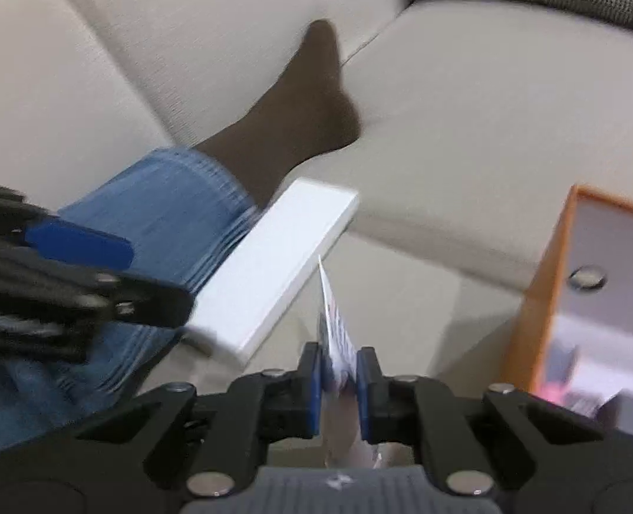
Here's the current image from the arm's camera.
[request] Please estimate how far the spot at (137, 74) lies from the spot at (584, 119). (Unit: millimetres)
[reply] roughly 484 millimetres
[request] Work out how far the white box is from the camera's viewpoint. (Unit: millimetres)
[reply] roughly 318 millimetres
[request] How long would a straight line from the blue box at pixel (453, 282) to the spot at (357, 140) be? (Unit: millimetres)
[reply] no blue box in this image
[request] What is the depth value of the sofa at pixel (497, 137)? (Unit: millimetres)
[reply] roughly 427 millimetres
